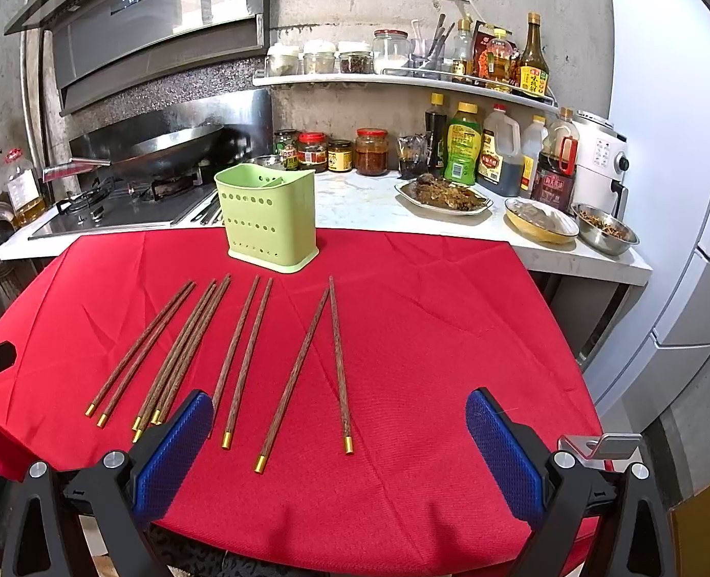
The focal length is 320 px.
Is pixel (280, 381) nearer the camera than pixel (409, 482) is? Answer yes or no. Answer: No
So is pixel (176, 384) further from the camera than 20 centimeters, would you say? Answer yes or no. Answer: Yes
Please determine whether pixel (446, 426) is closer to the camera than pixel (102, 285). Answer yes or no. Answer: Yes
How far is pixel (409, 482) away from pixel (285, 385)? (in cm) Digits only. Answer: 15.1
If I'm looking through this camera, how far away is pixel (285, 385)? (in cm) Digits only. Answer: 29.7
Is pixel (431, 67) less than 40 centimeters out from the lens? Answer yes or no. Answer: No
